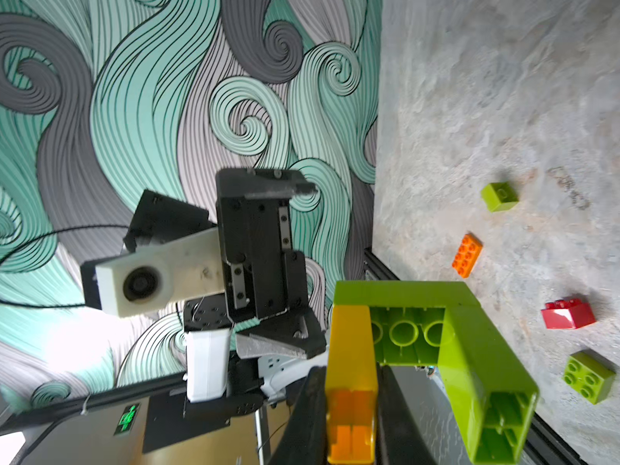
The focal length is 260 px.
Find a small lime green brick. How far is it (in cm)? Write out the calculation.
Position in the image: (588, 376)
Edge pixels: (577, 392), (598, 362)
Apparent size = √((598 - 577)² + (392 - 362)²) = 37 px
True size ≈ 3.7 cm
Distance from the camera = focal length · true size / apparent size = 260 · 3.7 / 37 = 26.0 cm
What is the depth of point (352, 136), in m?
0.740
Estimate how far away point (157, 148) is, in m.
0.599
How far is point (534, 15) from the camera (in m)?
0.290
